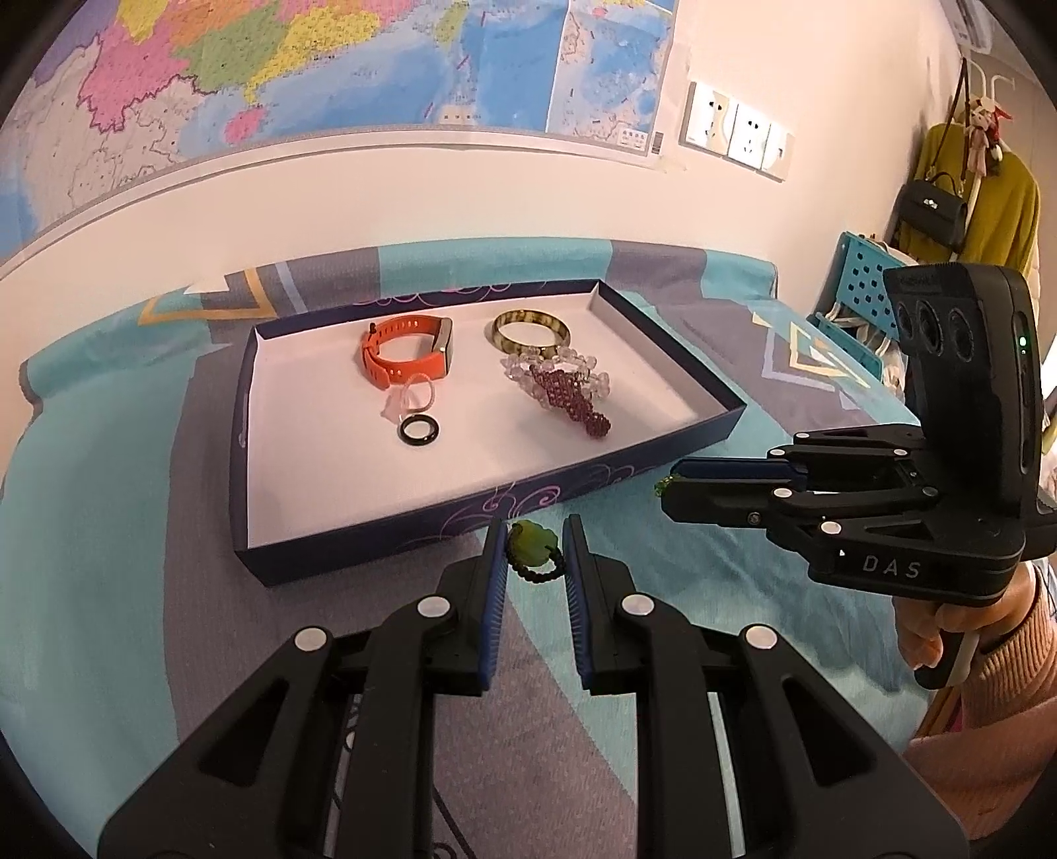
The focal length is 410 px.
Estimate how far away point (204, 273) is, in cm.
25.3
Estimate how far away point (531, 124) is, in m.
0.31
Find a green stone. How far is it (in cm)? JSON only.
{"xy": [530, 544], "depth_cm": 11.9}
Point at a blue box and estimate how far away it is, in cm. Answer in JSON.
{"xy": [302, 556], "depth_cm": 14.0}
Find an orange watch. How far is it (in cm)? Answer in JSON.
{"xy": [435, 365], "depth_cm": 24.9}
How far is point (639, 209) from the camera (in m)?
0.42
